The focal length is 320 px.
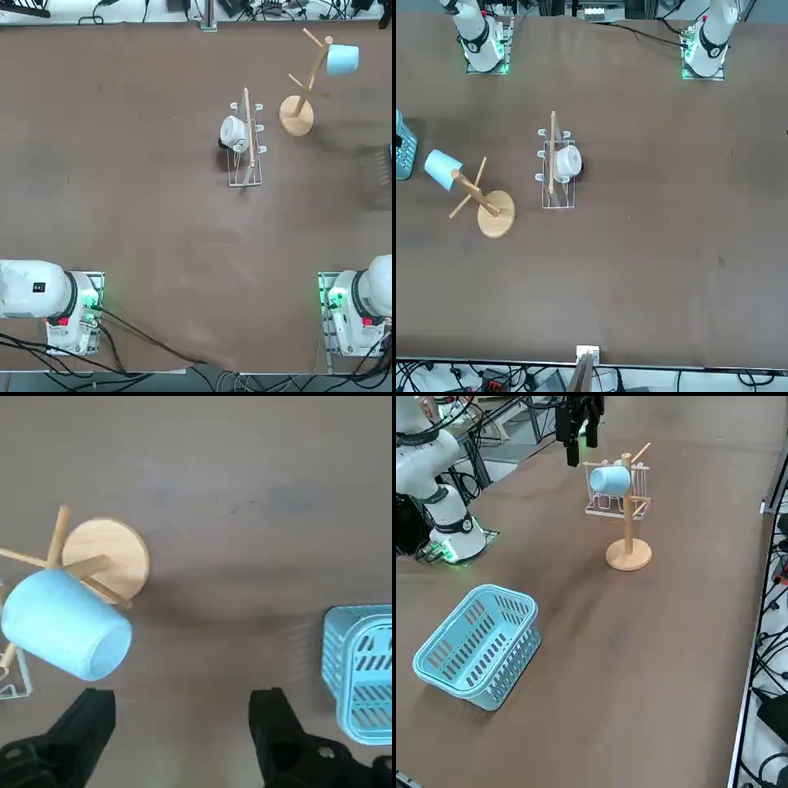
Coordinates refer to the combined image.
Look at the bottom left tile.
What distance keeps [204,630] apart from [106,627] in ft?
1.152

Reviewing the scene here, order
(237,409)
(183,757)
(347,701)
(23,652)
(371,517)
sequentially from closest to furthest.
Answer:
(347,701), (237,409), (371,517), (23,652), (183,757)

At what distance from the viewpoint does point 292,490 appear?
0.528m

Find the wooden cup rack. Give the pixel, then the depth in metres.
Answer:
[106, 559], 0.535 metres

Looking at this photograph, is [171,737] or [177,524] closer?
[177,524]

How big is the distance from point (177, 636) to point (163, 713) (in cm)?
16.5

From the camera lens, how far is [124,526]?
53.4 centimetres

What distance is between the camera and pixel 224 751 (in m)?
0.644

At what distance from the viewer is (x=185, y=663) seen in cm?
60.1

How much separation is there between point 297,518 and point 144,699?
0.443m

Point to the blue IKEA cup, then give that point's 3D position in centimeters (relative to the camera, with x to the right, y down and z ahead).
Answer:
(65, 624), at (-10.0, 2.5, 24.4)

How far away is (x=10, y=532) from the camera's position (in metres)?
0.552

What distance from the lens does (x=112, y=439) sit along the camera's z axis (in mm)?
517

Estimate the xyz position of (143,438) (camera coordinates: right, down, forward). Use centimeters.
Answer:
(-8.5, -25.0, 51.5)

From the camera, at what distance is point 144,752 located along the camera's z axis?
25.46 inches

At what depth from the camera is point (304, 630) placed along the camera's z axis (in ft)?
1.913

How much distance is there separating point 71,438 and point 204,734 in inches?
23.38

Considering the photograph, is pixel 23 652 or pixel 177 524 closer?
pixel 177 524

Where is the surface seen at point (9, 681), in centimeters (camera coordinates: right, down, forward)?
(-36.0, 17.3, 61.2)
